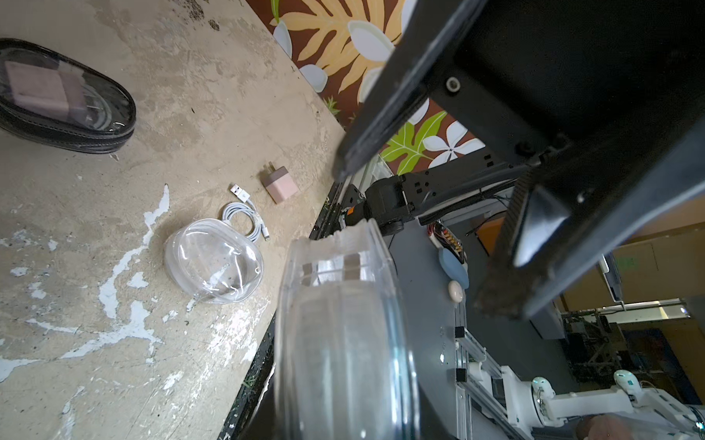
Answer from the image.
Q1. Judge whether point <427, 338> lies more than 100 centimeters away from the camera. (Y/N)
A1. N

Q2. Please identify which of point <219, 300> and point <39, 329> is nearest the camera.
A2. point <39, 329>

Q3. Please tell me whether point <93, 96> or point <424, 211> is farther from the camera.
A3. point <424, 211>

Q4. Which is more close to camera, point <570, 220> or point <455, 94>?
A4. point <570, 220>

Q5. what is distance between point <455, 94> and point <39, 329>
(Unit: centimetres)
A5. 33.2 centimeters

Q6. How long would a straight line from point <570, 220> to point <93, 96> be? (Unit: centimetres)
A6. 37.6 centimeters

